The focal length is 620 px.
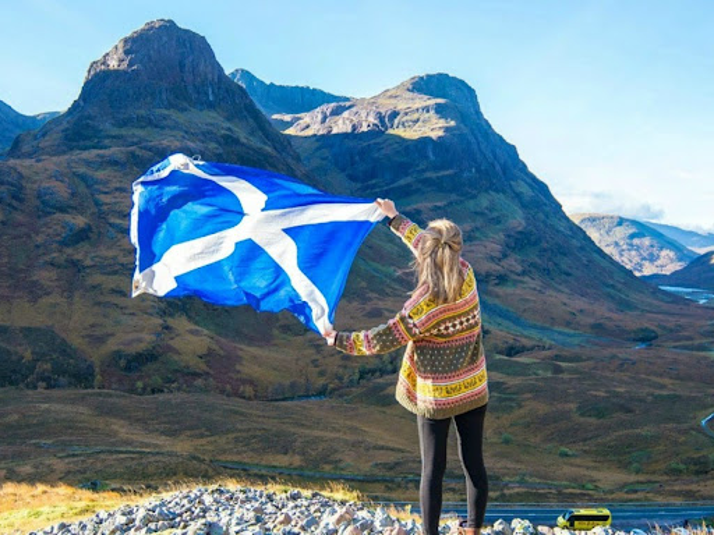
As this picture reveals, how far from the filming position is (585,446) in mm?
59713

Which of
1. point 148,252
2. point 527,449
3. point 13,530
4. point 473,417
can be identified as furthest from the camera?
point 527,449

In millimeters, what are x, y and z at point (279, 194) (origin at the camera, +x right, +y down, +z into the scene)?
(-1197, -1131, 9441)

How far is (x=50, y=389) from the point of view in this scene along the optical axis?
71.9 m

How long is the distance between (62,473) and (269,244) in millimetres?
30713

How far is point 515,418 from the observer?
68300 millimetres

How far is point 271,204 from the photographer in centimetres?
927

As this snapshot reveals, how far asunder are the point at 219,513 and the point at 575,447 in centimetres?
5635

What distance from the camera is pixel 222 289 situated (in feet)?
28.5

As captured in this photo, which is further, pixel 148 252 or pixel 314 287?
pixel 148 252

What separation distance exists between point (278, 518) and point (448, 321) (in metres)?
4.96

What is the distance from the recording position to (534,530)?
8830 millimetres

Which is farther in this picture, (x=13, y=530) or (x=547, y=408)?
(x=547, y=408)

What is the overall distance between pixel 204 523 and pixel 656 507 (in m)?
38.9

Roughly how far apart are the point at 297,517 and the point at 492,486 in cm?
3479

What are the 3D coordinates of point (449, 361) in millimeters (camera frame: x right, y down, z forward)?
(883, 900, 5944)

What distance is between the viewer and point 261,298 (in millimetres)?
8355

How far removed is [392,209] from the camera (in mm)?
7358

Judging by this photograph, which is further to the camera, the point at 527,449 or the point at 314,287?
the point at 527,449

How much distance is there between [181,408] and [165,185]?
5576cm

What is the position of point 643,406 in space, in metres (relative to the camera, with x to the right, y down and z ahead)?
(31.30, 15.19, 69.20)

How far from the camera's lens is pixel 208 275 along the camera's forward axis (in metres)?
8.85

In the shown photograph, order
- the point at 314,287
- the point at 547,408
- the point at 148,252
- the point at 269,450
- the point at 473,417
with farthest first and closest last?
the point at 547,408
the point at 269,450
the point at 148,252
the point at 314,287
the point at 473,417
